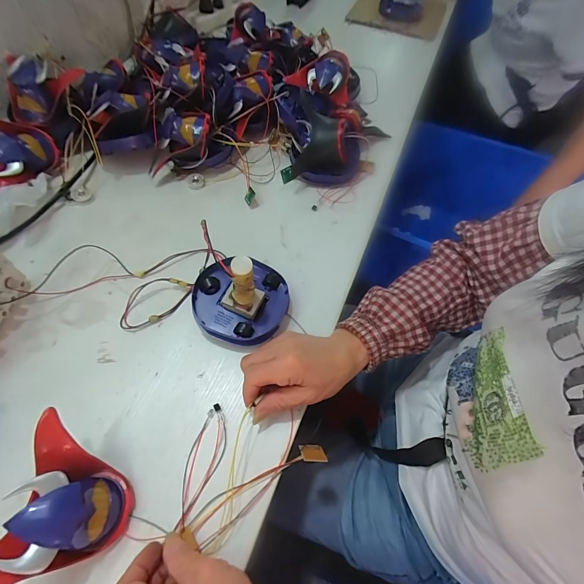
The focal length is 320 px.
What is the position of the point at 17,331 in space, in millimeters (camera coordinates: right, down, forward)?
(-315, 45, 372)

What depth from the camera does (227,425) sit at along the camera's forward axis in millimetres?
334

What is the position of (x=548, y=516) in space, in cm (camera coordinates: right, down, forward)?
(14.9, 13.1, 18.9)

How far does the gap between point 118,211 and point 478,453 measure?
499mm

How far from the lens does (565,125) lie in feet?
2.857

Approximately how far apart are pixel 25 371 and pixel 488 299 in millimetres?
517

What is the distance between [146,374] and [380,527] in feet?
1.129

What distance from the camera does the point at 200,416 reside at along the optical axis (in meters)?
0.338

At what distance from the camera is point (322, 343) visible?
334 mm

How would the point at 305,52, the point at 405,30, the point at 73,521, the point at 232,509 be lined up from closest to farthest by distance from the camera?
the point at 73,521 < the point at 232,509 < the point at 305,52 < the point at 405,30

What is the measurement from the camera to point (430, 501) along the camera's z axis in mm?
358

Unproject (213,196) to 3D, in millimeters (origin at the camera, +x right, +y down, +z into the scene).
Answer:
(-118, -144, 489)

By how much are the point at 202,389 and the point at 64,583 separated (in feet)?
0.600

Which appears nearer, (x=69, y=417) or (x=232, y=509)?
(x=232, y=509)

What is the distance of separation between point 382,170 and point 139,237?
38.9 centimetres

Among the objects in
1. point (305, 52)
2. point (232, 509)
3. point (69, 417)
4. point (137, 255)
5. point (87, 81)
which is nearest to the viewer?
point (232, 509)

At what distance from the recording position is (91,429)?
1.077ft

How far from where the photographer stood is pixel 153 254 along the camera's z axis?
431 millimetres

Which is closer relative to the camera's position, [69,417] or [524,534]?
[524,534]

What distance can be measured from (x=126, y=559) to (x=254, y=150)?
0.521 metres

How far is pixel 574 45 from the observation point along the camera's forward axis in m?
0.624

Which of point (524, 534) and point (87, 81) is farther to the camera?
point (87, 81)

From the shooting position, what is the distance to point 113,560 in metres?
0.277
